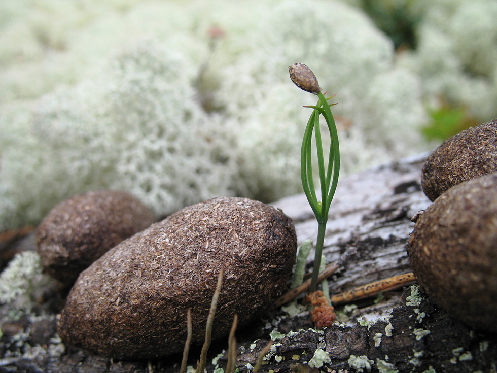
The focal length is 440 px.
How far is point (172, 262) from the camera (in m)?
0.049
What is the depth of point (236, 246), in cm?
4.8
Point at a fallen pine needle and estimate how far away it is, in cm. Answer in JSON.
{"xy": [374, 288], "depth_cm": 5.3}
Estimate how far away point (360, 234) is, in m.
0.062
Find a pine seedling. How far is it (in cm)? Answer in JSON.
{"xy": [307, 157], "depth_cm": 4.9}
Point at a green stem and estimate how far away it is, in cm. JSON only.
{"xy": [318, 256], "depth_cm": 5.1}
